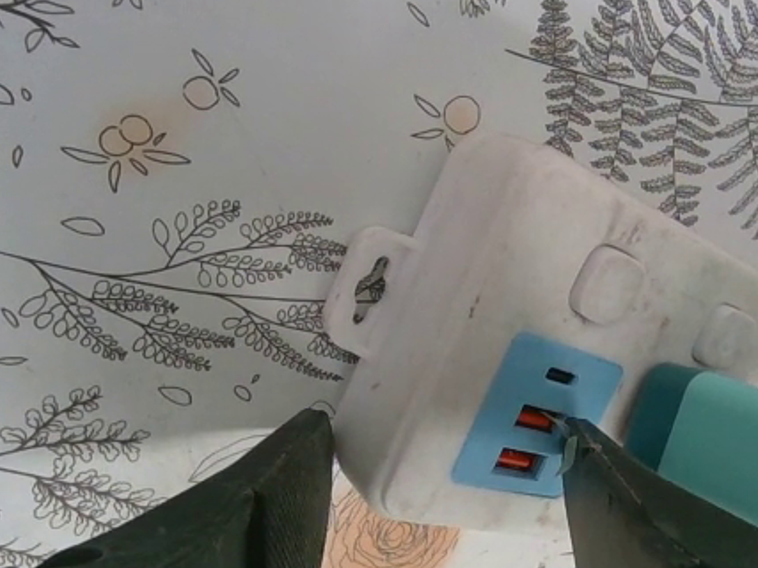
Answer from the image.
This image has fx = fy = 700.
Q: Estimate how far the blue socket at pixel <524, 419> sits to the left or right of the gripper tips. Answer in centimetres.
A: right 1.6
